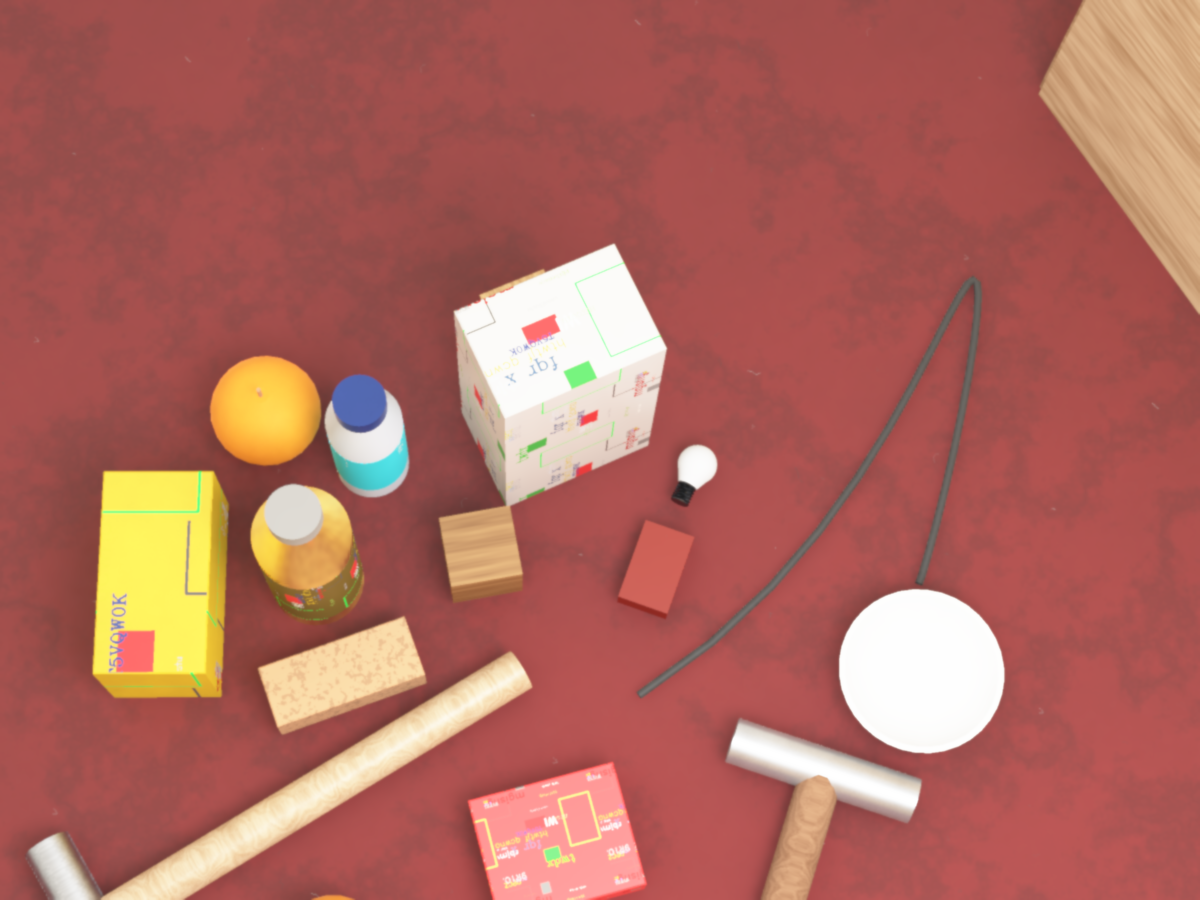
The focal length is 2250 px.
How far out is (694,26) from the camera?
1.45 meters

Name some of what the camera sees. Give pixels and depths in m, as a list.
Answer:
- block (655, 569): 1.331 m
- box (559, 839): 1.272 m

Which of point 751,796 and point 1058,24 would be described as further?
point 1058,24

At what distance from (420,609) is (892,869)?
1.031 ft

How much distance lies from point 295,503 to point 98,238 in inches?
11.78

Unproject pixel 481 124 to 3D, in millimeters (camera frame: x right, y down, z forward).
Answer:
(-75, -206, 1427)

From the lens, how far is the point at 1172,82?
1.29 m

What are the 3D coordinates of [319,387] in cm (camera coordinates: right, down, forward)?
(-17.1, -3.8, 137.3)

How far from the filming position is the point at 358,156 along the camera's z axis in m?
1.42

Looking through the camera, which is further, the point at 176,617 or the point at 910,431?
the point at 910,431

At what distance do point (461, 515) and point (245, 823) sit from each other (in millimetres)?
213

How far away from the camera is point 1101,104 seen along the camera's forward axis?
137.7cm

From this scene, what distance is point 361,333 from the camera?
4.539 ft

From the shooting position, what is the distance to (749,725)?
1.30 m

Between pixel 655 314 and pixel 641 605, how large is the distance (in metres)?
0.19

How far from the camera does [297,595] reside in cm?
125.7

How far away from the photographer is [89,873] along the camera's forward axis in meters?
1.27

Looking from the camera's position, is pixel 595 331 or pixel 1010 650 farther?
pixel 1010 650
